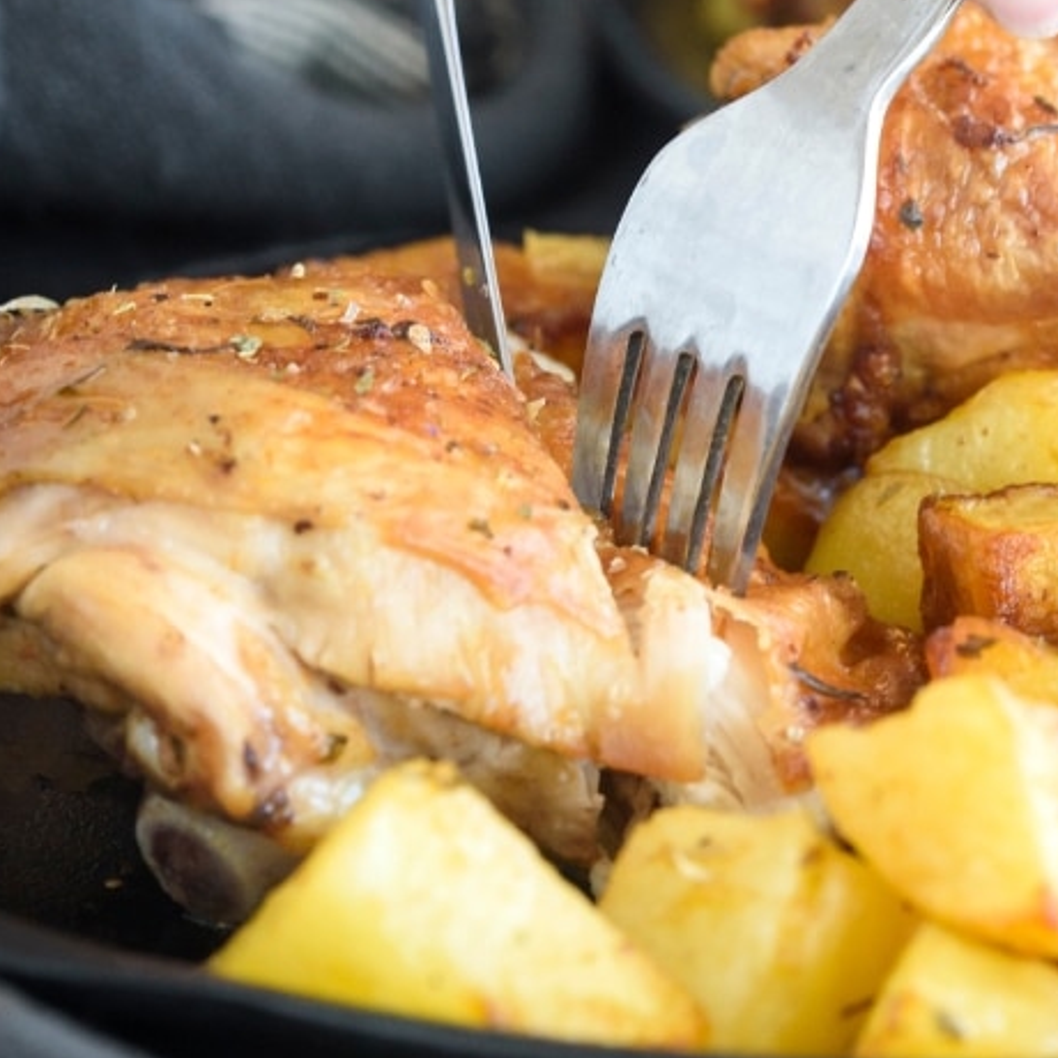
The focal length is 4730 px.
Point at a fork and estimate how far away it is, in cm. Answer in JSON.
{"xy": [801, 164], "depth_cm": 47.5}
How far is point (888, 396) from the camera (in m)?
0.512
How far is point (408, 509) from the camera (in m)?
0.445
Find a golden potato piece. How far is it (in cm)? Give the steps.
Location: (456, 925)
Edges: (277, 884), (693, 1001)
Apparent size = sqrt((693 - 277)^2 + (1001 - 884)^2) = 432 px
Actual size: about 3.8 cm
Distance from the camera = focal length * actual size / apparent size = 4730 * 3.8 / 432 = 41.6 cm
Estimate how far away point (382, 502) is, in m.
0.444
